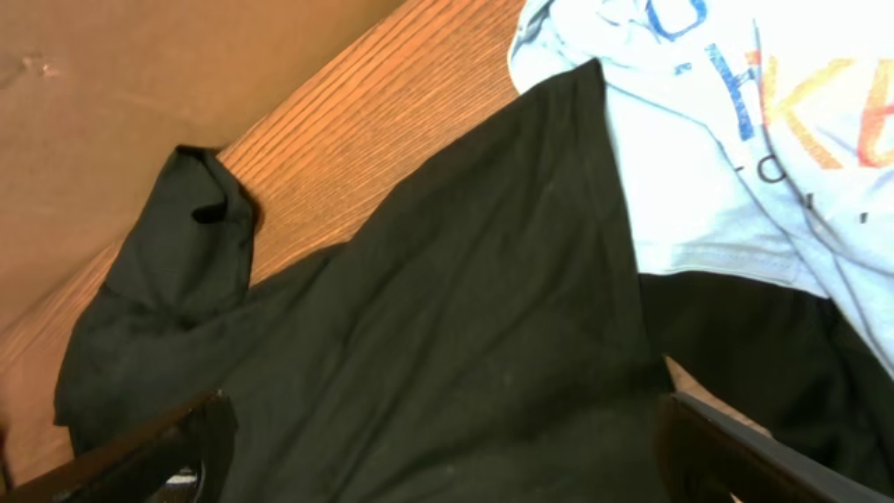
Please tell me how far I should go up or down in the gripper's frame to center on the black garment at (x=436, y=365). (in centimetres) Go 13.8 centimeters down.
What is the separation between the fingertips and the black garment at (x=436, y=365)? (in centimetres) 23.3 centimeters away.
